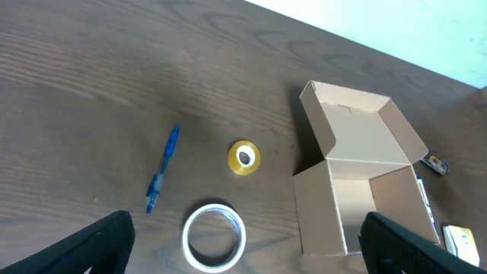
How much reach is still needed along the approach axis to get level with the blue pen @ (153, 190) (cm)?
21 cm from the fingertips.
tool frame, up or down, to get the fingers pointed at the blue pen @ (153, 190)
Shift down.
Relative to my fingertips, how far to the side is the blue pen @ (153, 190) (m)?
Around 0.13 m left.
